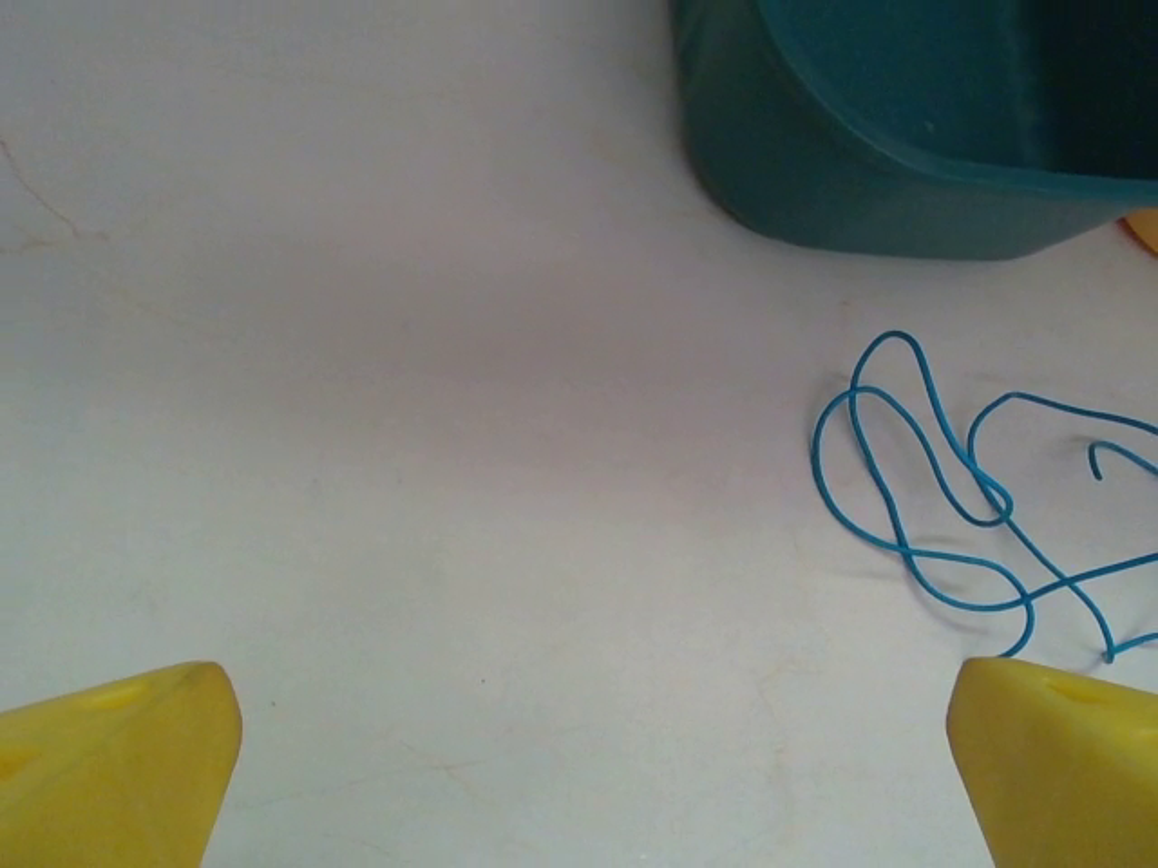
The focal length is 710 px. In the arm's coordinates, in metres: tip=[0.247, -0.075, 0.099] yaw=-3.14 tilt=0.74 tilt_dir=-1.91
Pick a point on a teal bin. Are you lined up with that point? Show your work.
Teal bin: at (874, 98)
Where the gripper would land if lowered straight down: (490, 657)
Gap right in the image ≈ 0.126 m
Gap up in the image ≈ 0.178 m
Image right, in the arm's axes = (cos(yaw), sin(yaw)) = (cos(-3.14), sin(-3.14)) = (-1.000, -0.002)
Image up, in the arm's axes = (-sin(yaw), cos(yaw)) = (0.002, -1.000)
Move = gap right · image right + gap up · image up = 0.126 · (-1.000, -0.002) + 0.178 · (0.002, -1.000) = (-0.126, -0.178) m
New position = tip + move = (0.247, -0.075) + (-0.126, -0.178) = (0.121, -0.253) m
Length of the move = √((-0.126)² + (-0.178)²) = 0.218 m
Lined up (within 0.02 m)? 0.218 ≥ 0.02, so no
